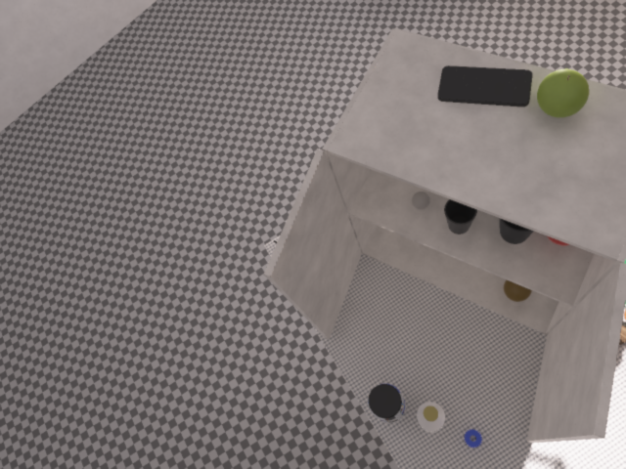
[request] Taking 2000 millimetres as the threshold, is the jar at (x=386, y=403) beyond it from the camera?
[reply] No.
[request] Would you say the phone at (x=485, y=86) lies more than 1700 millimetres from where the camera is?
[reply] No.
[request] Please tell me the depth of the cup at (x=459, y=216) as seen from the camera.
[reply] 1142 millimetres.
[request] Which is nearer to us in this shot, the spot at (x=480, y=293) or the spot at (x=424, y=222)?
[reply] The spot at (x=424, y=222).
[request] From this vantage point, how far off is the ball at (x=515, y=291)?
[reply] 1270 millimetres.
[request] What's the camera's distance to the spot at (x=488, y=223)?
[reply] 1127 millimetres.
